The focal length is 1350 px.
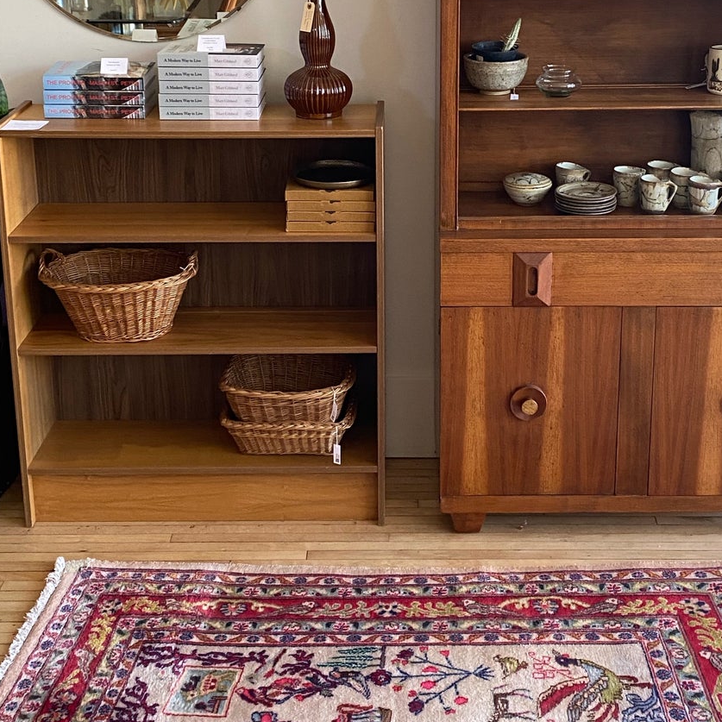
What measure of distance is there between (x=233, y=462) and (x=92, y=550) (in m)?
0.39

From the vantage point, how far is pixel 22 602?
299 centimetres

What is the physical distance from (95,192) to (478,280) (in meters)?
1.04

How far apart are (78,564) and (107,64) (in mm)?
1160

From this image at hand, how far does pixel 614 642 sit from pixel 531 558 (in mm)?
412

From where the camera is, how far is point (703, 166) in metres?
3.23

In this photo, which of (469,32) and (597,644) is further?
(469,32)

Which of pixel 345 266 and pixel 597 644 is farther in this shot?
pixel 345 266

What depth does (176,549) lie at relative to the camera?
3.20 m

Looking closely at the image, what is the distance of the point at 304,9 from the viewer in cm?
319

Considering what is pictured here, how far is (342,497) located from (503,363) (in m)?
0.54

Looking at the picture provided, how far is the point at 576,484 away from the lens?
320 centimetres

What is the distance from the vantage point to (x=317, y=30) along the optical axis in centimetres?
309

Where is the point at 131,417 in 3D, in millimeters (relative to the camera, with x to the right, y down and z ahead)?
(-609, 151, 3609)

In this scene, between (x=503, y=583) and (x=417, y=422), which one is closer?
(x=503, y=583)

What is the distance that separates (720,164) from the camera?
321 cm

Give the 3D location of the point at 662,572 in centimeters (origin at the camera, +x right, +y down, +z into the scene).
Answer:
(68, 47, 303)

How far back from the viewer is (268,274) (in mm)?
3475

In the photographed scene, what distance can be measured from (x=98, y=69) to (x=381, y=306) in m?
0.87

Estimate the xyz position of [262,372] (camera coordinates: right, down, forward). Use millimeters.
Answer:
(-250, 28, 3449)

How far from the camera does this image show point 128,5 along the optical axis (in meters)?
3.30
